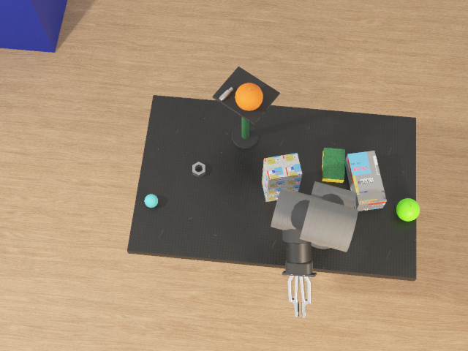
**Question:** What's the distance to the ball at (151,200) from the camera position? Use a full sentence.
**Answer:** The ball at (151,200) appears at a camera distance of 194 cm.

**Question:** Give the depth of the box at (281,175) relative to the camera. Use a full sentence.
**Answer:** From where the picture was taken, the box at (281,175) is about 182 cm away.

**Question:** Is it point (5,182) or the nut at (197,166) that's farther from the camera? Use a full sentence.
**Answer:** Depth comparison of point (5,182) and the nut at (197,166): the farther is point (5,182).

**Question:** How far back from the lens is the sponge at (333,164)? Use a full sentence.
**Answer:** In this image, the depth of the sponge at (333,164) is roughly 200 cm.

